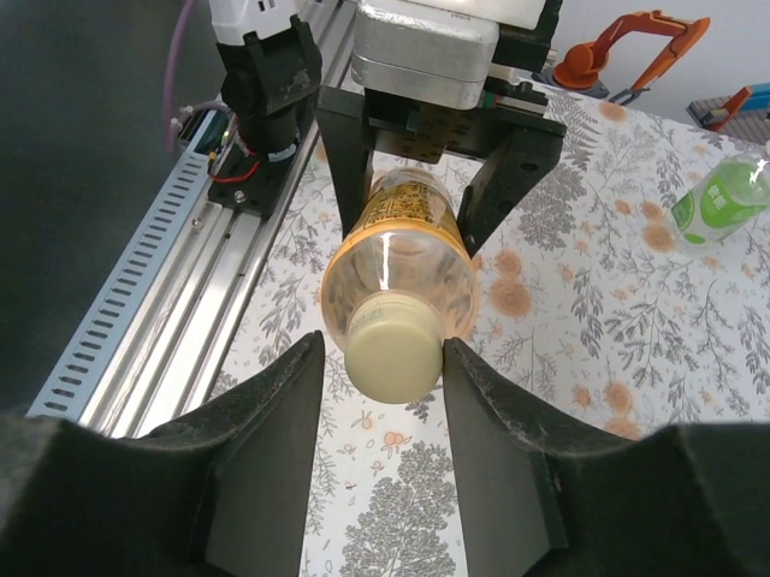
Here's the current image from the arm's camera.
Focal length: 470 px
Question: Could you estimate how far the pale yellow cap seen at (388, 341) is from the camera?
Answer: 13.8 centimeters.

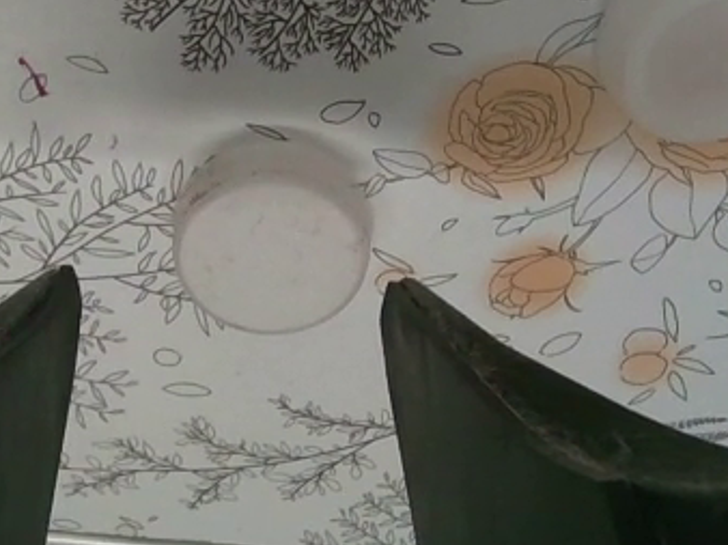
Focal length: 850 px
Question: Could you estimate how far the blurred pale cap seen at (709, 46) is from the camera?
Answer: 14.0 centimeters.

